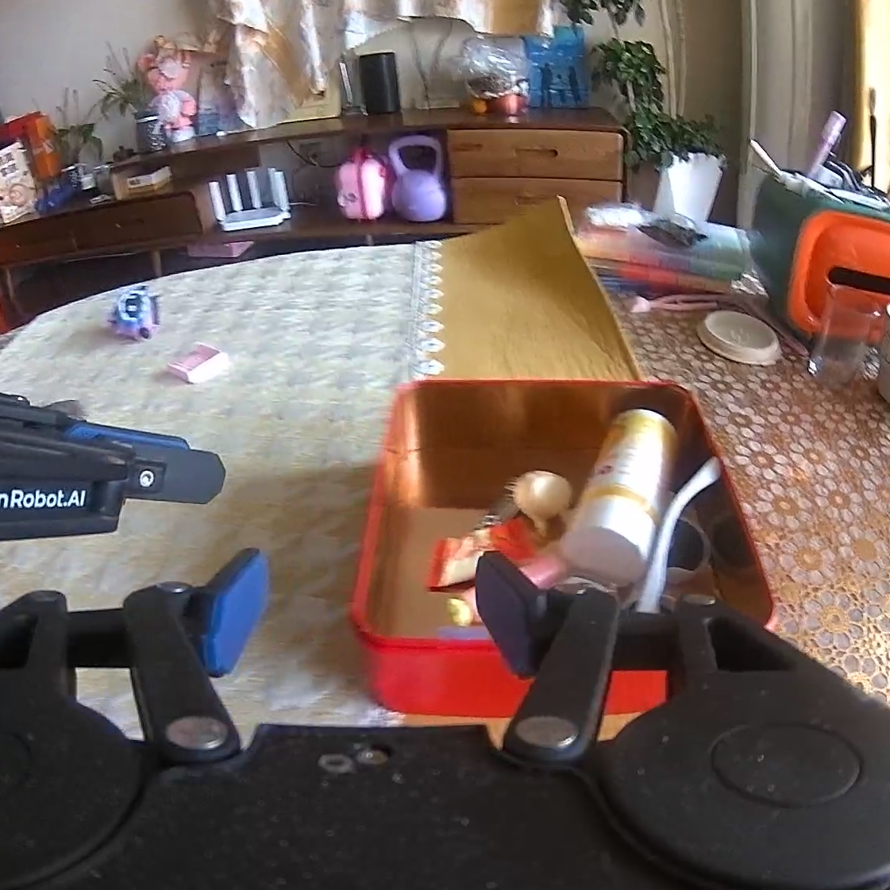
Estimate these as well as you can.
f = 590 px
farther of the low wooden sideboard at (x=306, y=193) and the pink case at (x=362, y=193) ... the low wooden sideboard
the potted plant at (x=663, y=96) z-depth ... 1.4 m
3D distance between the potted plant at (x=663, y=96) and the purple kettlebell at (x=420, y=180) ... 0.8 m
